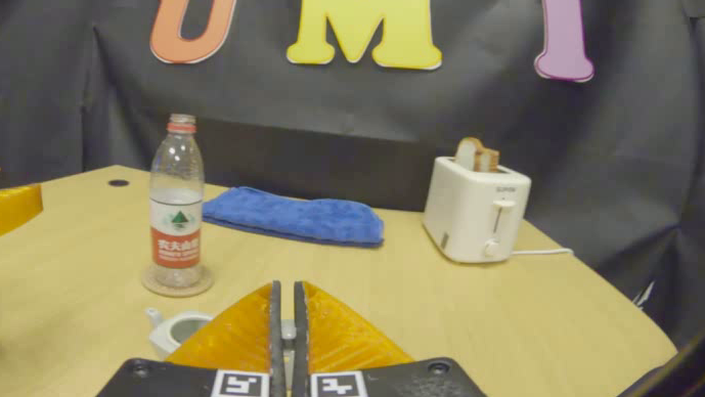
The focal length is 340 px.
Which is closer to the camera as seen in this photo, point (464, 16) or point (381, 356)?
point (381, 356)

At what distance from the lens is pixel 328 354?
0.095m

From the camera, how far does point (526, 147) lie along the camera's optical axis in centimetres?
63.3

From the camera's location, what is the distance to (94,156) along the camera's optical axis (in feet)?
2.755

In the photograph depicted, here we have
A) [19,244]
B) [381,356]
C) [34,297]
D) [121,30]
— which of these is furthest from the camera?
[121,30]

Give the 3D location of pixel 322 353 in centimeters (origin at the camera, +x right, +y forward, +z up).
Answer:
(-0.7, 9.6, -5.7)

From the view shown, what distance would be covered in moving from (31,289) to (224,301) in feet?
0.792

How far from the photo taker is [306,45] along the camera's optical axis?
0.674 meters

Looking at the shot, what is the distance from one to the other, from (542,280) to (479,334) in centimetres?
18.2

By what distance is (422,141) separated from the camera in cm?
67.0

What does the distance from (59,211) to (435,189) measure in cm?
72.9

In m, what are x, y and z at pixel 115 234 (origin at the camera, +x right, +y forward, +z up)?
(-0.373, 0.433, -0.087)

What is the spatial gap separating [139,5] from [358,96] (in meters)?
0.822

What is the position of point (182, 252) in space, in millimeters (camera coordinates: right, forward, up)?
(-183, 330, -75)

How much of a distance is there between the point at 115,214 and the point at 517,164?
2.683 feet

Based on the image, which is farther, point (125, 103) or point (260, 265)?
point (125, 103)

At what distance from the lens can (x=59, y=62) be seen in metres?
0.679

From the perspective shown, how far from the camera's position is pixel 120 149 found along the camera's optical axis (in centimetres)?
83.2

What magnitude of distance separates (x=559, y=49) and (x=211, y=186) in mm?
887

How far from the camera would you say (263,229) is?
1.855ft

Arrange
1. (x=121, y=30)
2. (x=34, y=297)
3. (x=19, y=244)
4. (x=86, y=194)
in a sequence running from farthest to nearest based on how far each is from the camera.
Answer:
(x=121, y=30) > (x=86, y=194) > (x=19, y=244) > (x=34, y=297)

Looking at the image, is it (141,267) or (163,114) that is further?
(163,114)

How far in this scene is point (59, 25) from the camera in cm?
62.4
